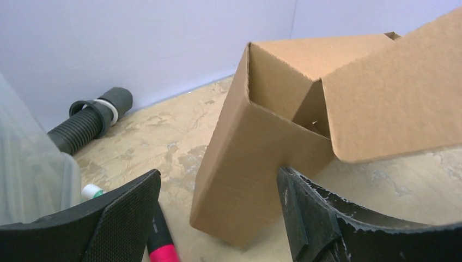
Suppose a caption reads 'the black ribbed hose at (87, 124) appears on the right side of the pink-and-black marker at (160, 246)'. Is the caption in error? Answer: Yes
Measuring in pixels up from the bottom edge of the photo, is the black ribbed hose at (87, 124) at a lesser height than the pink-and-black marker at (160, 246)? Answer: No
Which statement about distance from the camera is true: the black ribbed hose at (87, 124) is nearer or the pink-and-black marker at (160, 246) is nearer? Answer: The pink-and-black marker is nearer
After mirroring the image horizontally, which of the two has the smaller x coordinate, the black ribbed hose at (87, 124) or the pink-and-black marker at (160, 246)? Answer: The pink-and-black marker
With col = int(2 * x / width), which index would the paper box at (353, 97) get, column 1 or column 0? Answer: Column 1
If you set aside whichever of the black ribbed hose at (87, 124) and the pink-and-black marker at (160, 246) is farther from the camera, is the pink-and-black marker at (160, 246) what remains? Answer: Yes
